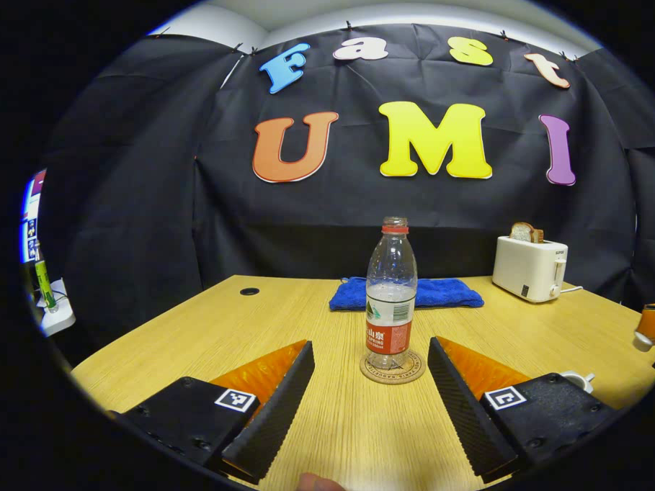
The estimated depth of the round coaster located at (392, 375) from the camera is 22.3 centimetres.
The white toaster located at (530, 267) appears at a camera distance of 34.6 centimetres.
Measured from the camera, the spot at (209, 244) is 76.5 centimetres away.
Between the spot at (394, 365) and the spot at (274, 237), the greater distance from the camera belongs to the spot at (274, 237).
Seen from the camera, the spot at (449, 98) lies at a depth of 52.3 centimetres.
